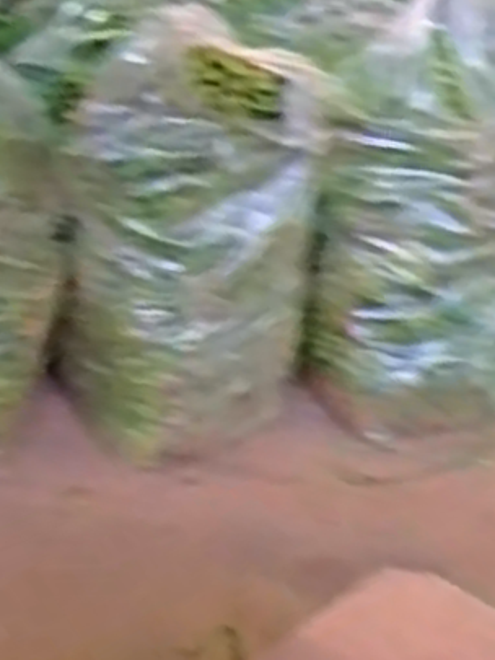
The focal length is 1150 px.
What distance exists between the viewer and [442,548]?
1358 mm

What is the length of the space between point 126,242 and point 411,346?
0.41 m

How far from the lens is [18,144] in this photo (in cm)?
121.8

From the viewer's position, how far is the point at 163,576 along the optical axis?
137.8 centimetres

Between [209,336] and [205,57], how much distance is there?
1.016 ft

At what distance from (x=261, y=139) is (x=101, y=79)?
0.658ft

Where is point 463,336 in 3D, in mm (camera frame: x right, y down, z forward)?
(271, 9, 1459)

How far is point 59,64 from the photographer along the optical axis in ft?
4.11

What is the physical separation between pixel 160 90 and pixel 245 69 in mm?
93

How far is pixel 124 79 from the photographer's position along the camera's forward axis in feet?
3.93

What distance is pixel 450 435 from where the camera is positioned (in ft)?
5.04

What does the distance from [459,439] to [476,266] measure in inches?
9.86

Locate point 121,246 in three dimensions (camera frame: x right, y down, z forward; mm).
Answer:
(-140, -91, 1288)

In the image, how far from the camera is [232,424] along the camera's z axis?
1426 mm

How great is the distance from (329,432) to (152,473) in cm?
24.6

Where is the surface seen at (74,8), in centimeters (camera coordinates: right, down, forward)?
(-19.9, -36.4, 136.0)

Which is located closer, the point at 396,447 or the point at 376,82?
the point at 376,82

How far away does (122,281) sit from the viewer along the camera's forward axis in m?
1.32

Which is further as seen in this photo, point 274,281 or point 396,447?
point 396,447

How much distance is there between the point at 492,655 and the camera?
717 millimetres
